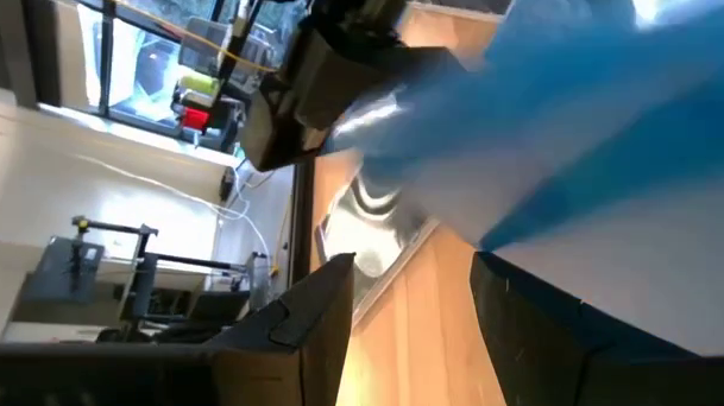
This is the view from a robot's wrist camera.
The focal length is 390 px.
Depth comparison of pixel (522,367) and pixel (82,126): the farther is pixel (82,126).
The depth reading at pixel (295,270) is 0.416 m.
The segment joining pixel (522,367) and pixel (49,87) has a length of 5.206 m.
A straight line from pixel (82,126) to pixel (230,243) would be 2.067 m long.
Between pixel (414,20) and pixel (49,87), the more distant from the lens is pixel (49,87).
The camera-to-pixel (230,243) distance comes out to 4.470 m.
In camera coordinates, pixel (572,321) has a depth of 0.065 m.
